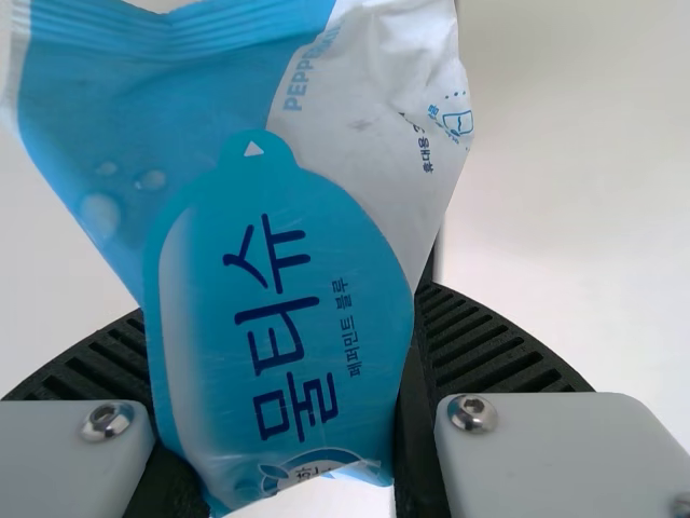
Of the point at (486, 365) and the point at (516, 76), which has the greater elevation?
The point at (486, 365).
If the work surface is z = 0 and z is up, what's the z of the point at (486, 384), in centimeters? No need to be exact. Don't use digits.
Fourteen centimetres.
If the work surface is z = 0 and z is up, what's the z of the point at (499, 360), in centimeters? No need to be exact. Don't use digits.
Thirteen centimetres.
